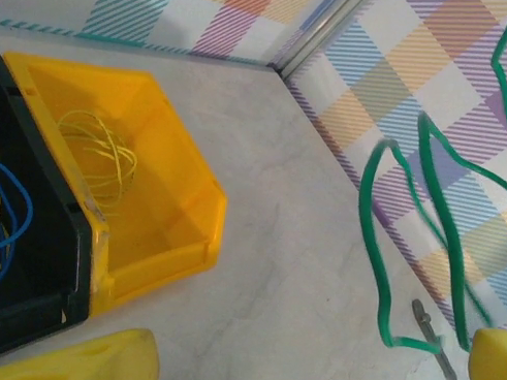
To get my fingers lined up with the small yellow coil, which way and how far do I move sideways?
Answer: The side-to-side move that centers the gripper on the small yellow coil is 17.1cm left.
left/right distance from the fingertips to the black bin at (37, 280)
Answer: Laterally, the black bin at (37, 280) lies away from the gripper tips by 17.8cm left.
What's the approach-axis offset to the yellow bin at (152, 229) from the fingertips?
Answer: Projected onto the approach axis, the distance from the fingertips to the yellow bin at (152, 229) comes to 24.9cm.
Estimate how much forward motion is left before the fingertips draw even with the small yellow coil.
Answer: To be level with the small yellow coil, the gripper must still advance 24.7cm.
